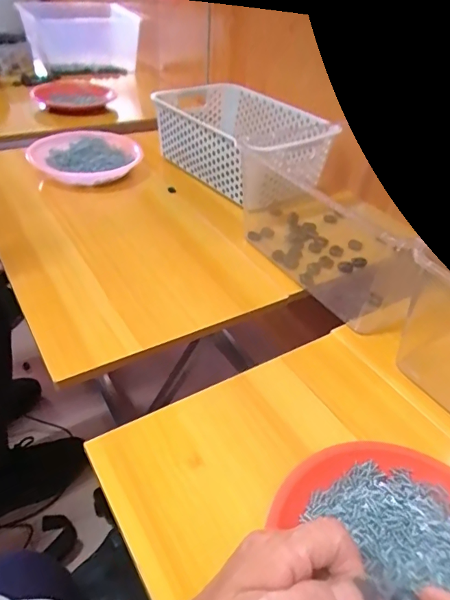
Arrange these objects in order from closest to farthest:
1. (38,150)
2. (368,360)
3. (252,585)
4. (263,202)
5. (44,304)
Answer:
(252,585) → (368,360) → (44,304) → (263,202) → (38,150)

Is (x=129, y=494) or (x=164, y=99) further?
(x=164, y=99)

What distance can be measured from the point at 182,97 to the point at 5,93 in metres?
0.524

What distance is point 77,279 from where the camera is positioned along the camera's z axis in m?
0.645

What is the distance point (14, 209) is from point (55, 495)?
582 mm

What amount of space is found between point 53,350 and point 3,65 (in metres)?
0.996

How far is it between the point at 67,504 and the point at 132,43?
1393 mm

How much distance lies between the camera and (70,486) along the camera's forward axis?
0.862 m

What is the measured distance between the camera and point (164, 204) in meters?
0.786

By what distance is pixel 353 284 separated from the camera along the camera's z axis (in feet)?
1.972

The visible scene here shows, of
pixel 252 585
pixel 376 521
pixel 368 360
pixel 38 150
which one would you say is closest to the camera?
pixel 252 585

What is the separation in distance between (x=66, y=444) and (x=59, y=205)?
1.539 feet

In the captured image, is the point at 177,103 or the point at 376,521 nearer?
the point at 376,521

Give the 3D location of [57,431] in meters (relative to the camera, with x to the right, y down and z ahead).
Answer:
(-0.359, 0.281, 0.959)

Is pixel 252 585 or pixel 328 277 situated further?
pixel 328 277

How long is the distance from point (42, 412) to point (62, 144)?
1.933 ft

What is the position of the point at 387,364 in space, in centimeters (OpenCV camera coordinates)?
(17.9, 7.2, 49.6)

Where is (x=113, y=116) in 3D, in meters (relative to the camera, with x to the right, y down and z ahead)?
(-0.280, -0.461, 1.125)

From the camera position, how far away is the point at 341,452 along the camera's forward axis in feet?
1.238

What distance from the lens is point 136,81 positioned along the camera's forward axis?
1.326 metres

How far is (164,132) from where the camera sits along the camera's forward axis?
0.807 meters

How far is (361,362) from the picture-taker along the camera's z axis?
0.490 m

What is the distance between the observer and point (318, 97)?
3.562ft
